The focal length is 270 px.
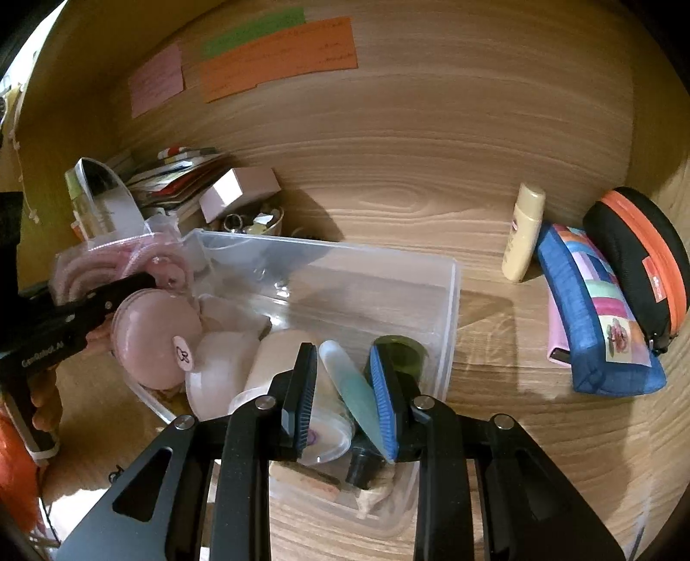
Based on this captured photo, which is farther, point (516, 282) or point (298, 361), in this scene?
point (516, 282)

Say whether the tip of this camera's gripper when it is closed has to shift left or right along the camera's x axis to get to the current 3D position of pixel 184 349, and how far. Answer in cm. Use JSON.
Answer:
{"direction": "left", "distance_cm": 8.7}

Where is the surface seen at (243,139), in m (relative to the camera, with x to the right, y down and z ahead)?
(-0.123, -0.186, 0.283)

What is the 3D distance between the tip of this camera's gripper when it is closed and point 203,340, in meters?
0.08

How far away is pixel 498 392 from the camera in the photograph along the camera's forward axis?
0.16m

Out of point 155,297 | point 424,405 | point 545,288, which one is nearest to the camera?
point 424,405

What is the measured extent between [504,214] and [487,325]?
13.0 centimetres

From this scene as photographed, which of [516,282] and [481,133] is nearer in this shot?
[481,133]

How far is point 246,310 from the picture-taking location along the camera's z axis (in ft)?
0.71

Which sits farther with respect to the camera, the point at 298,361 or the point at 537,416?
the point at 537,416

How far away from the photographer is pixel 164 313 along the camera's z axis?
0.404ft

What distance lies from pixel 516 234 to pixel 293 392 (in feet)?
0.81

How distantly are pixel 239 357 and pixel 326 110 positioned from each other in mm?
251

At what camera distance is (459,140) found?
8.58 inches

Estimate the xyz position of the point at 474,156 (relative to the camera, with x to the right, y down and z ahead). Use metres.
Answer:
(0.135, -0.132, 0.223)

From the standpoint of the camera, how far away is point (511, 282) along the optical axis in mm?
245

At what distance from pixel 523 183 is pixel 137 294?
0.34 metres

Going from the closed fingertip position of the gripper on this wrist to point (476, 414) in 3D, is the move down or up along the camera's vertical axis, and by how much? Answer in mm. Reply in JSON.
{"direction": "down", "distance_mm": 52}

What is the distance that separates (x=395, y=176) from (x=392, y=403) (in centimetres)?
25.1

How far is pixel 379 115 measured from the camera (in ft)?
0.75

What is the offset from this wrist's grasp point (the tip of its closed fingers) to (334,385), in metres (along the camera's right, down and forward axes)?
(-0.005, 0.015, 0.003)

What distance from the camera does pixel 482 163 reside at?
0.734 ft

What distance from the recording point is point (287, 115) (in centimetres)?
25.1

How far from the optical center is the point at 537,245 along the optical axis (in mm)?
212

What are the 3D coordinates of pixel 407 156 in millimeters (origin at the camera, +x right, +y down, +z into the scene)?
(69, -135, 248)

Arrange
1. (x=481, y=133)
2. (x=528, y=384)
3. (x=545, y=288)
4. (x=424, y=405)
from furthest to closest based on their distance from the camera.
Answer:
(x=545, y=288) > (x=481, y=133) > (x=528, y=384) > (x=424, y=405)

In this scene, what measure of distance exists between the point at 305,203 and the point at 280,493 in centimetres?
30.5
